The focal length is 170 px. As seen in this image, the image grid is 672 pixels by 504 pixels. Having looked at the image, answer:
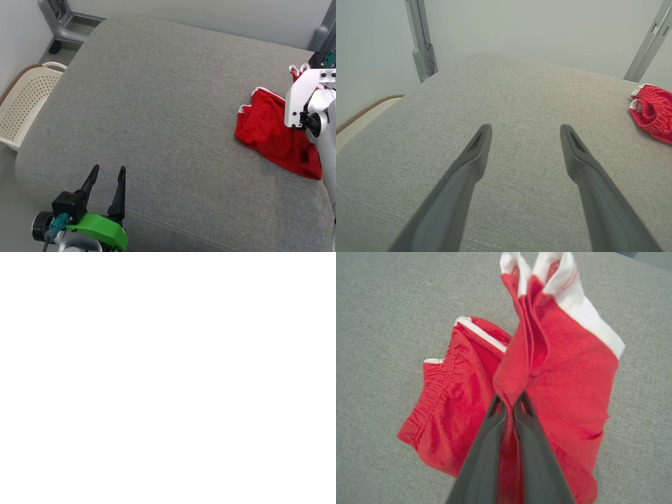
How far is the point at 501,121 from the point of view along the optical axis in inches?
10.92

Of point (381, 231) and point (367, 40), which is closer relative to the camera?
point (381, 231)

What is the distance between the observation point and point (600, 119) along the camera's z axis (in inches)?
11.39

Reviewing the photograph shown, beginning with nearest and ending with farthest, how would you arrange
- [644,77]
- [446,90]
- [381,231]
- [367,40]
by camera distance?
[381,231] → [446,90] → [367,40] → [644,77]

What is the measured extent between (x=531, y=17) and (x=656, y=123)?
0.636 metres

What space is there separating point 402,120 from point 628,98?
1.460 ft

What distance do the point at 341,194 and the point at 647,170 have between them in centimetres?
40.1

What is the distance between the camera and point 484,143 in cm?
9.2

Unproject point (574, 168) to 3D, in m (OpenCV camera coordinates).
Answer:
(0.033, 0.020, 0.077)

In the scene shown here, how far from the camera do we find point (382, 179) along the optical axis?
0.214 metres

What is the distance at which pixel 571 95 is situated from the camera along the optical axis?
339 millimetres

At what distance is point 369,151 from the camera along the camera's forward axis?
0.240m

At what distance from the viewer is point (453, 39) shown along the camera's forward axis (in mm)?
829

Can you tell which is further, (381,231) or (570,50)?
(570,50)

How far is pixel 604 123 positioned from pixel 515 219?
0.215 metres

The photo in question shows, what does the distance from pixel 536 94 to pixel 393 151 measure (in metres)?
0.255

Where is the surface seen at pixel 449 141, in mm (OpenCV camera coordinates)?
(-76, 21, 249)

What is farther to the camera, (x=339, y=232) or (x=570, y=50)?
(x=570, y=50)

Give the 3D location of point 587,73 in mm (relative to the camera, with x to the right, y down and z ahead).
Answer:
(231, -145, 447)

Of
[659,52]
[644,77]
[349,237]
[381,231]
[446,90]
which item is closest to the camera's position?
[381,231]

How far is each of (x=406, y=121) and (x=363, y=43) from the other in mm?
442

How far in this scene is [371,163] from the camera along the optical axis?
0.227m

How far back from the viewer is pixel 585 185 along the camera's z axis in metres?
0.069
